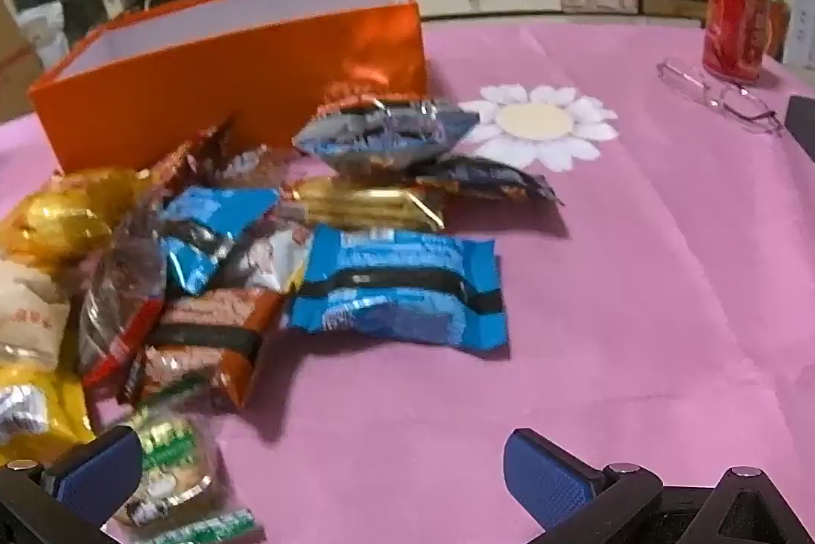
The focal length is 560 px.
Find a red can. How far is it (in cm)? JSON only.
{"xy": [737, 1], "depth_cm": 34.8}
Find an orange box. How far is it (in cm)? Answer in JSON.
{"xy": [263, 52], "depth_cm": 33.6}
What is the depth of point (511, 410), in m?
0.219
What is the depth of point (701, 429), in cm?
19.0
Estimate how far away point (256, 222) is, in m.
0.282
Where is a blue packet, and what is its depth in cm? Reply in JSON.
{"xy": [409, 286], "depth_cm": 24.8}
